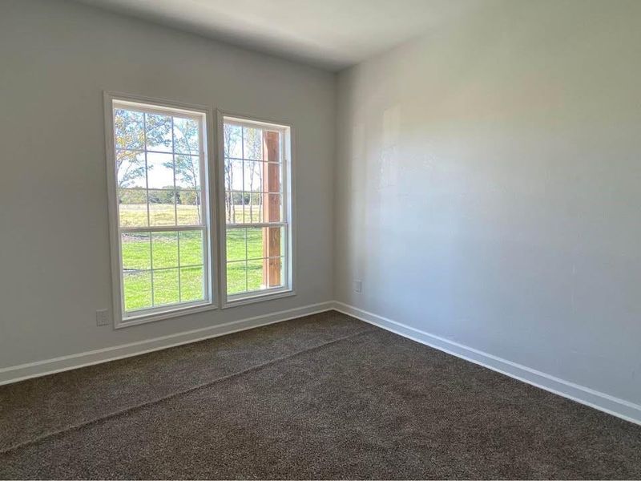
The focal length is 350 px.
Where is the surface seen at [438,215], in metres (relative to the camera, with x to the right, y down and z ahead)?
(1.06, -0.23, 3.18)

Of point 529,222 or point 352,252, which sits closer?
point 529,222

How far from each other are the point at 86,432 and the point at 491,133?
134 inches

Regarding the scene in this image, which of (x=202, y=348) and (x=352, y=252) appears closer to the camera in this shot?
(x=202, y=348)

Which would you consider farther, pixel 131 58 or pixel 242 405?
pixel 131 58

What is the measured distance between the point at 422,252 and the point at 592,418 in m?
1.69

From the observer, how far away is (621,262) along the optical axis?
7.16ft

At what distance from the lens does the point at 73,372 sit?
8.99ft

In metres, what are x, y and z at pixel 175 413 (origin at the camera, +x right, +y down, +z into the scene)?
(-0.91, 1.08, 2.21)

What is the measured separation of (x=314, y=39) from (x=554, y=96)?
6.83 ft

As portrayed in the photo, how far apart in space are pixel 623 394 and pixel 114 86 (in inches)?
166

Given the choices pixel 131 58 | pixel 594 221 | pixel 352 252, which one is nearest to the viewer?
pixel 594 221

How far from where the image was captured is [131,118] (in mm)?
3020

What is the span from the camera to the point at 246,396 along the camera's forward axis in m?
2.42

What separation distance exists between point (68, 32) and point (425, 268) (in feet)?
11.4

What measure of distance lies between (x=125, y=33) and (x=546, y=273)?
3.74 m

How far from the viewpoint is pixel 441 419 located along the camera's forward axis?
216 cm

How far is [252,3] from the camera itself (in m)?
2.68

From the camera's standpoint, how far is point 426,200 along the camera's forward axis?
3.28 metres

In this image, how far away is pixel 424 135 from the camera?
326 cm

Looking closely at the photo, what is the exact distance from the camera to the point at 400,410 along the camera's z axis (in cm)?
225

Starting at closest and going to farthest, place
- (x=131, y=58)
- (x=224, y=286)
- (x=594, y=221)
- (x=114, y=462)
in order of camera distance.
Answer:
1. (x=114, y=462)
2. (x=594, y=221)
3. (x=131, y=58)
4. (x=224, y=286)

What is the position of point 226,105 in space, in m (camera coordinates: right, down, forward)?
(-0.91, -1.30, 3.41)
